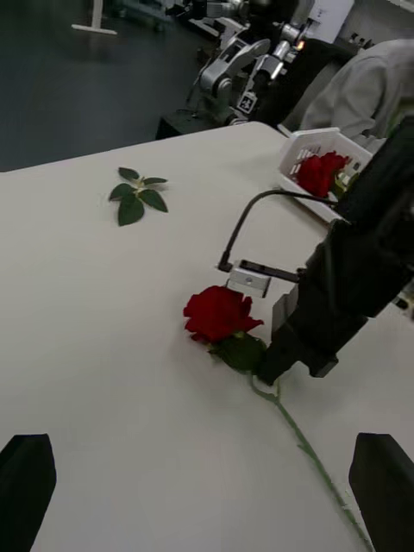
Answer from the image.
ok so the point at 299,312 and the point at 259,237, which one is further away from the camera in this shot the point at 259,237
Give an estimate of the distance between the point at 259,237 and the point at 299,312. 294 mm
Estimate the distance from the camera to the point at 283,455. 339 mm
How far back is the point at 94,127 relative to the point at 310,472, as seen by the camera? 2000 mm
Work out whether the point at 300,210 or the point at 395,304 is the more distant one. the point at 300,210
If you stretched a string from the point at 310,472 straight to the point at 94,127, how long would it be? 2509 mm
